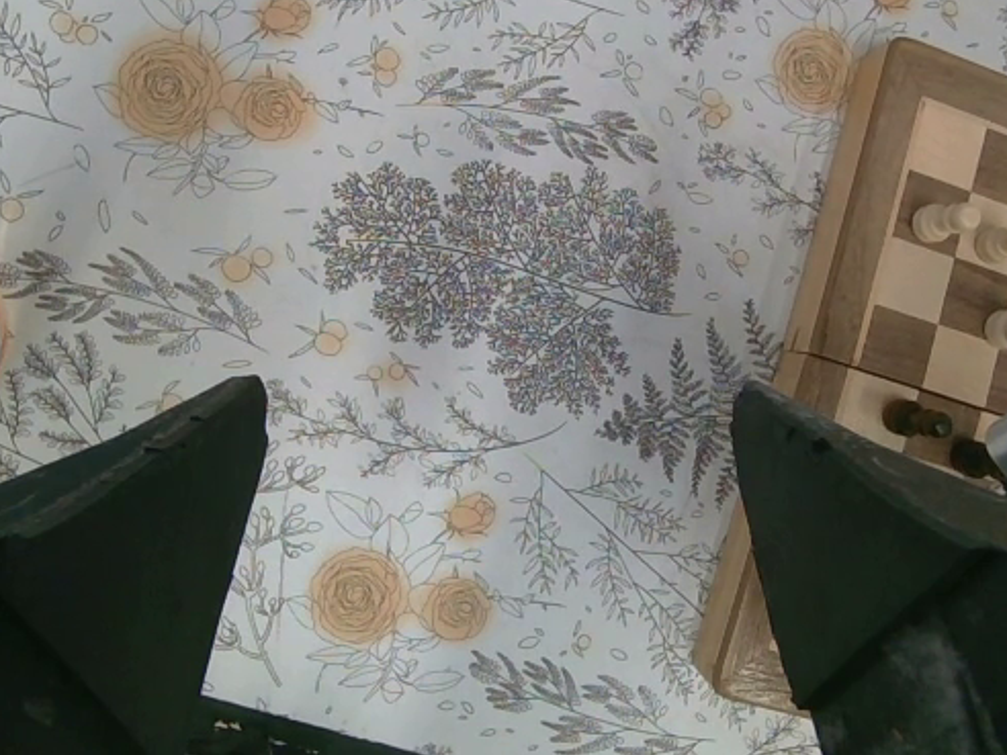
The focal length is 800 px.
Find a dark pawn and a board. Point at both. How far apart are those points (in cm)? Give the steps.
Dark pawn: at (907, 418), depth ≈ 32.6 cm
Board: at (891, 309), depth ≈ 33.4 cm
Offset in the image plane ≈ 4.4 cm
Depth offset = 33.4 - 32.6 = 0.8 cm
Distance = √(offset in the image plane² + depth offset²) = √(4.4² + 0.8²) = 4.5 cm
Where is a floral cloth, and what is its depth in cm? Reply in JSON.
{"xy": [422, 109], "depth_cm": 33.5}
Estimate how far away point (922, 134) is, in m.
0.34
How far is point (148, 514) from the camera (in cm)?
10.0
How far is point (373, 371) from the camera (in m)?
0.33
